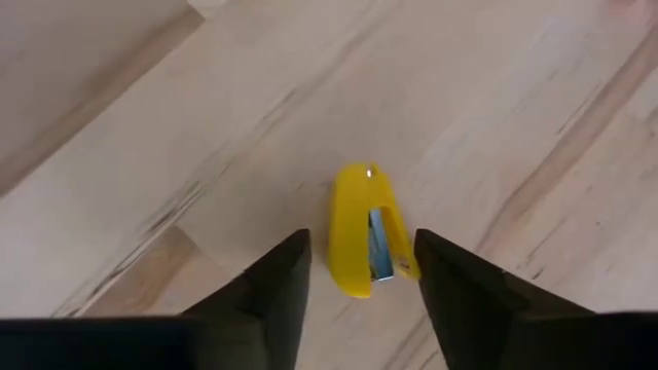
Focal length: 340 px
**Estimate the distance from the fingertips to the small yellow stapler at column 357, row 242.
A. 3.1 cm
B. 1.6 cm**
B.

